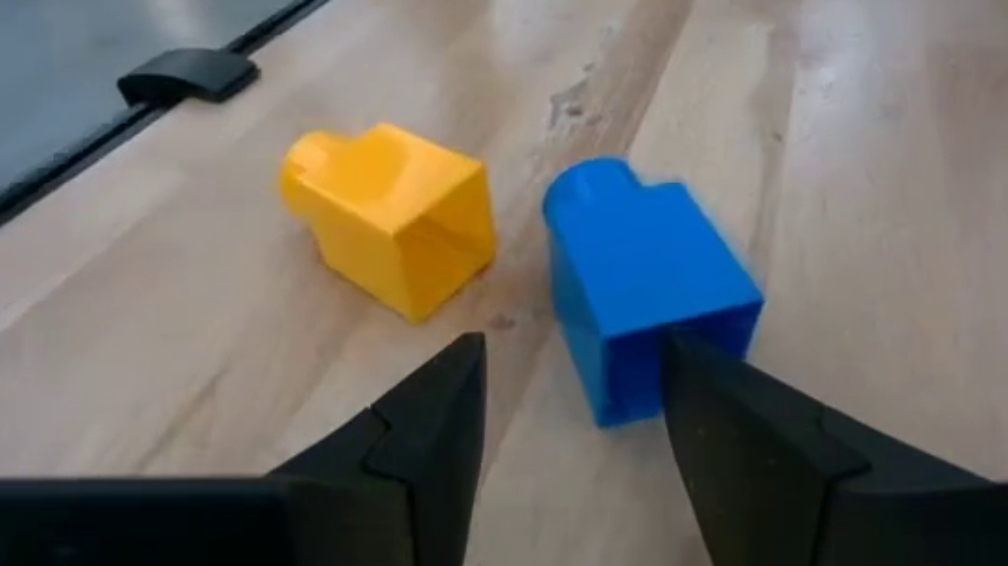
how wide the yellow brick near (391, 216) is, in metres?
approximately 0.043 metres
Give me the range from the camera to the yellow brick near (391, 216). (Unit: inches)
approximately 5.3 inches
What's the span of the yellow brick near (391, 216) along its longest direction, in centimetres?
approximately 6.2 centimetres
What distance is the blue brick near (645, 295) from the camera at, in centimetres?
approximately 11.0 centimetres
